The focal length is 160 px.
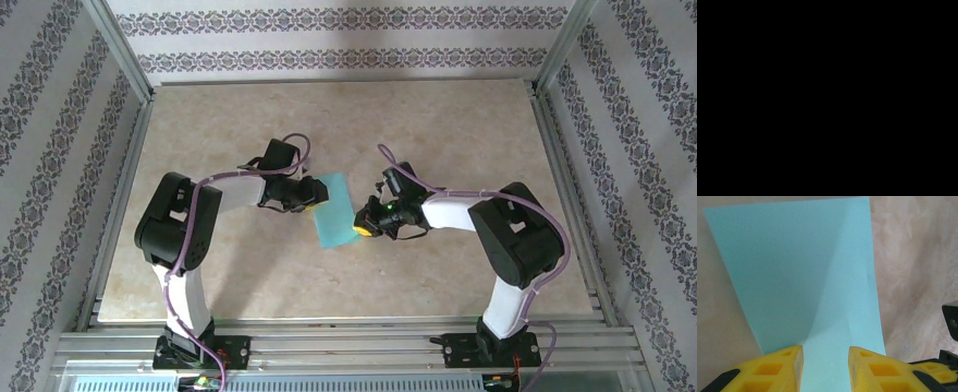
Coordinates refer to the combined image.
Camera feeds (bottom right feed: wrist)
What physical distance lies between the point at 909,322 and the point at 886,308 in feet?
0.216

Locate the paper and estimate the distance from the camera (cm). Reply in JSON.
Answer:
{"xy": [799, 269], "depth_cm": 9.6}

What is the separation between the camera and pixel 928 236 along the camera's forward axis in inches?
7.74

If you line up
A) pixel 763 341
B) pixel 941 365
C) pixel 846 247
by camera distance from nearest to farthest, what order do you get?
pixel 763 341, pixel 846 247, pixel 941 365

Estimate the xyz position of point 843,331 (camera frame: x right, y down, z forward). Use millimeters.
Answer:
(15, 29, 129)

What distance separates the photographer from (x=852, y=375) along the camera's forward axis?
0.085m

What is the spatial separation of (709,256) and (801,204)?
54mm

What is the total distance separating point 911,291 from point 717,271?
200 mm

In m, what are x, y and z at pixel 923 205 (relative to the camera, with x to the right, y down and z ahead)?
(0.108, -0.099, 0.173)

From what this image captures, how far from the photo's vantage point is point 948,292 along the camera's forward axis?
291 millimetres

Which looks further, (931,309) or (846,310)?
(931,309)

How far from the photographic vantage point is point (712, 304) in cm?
7.3

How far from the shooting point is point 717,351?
0.078 meters

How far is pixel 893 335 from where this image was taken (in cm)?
18.9

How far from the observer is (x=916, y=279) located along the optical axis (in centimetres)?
19.9

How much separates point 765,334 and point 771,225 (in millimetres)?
59

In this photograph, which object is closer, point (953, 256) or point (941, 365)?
point (941, 365)

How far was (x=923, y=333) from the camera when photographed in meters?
0.250
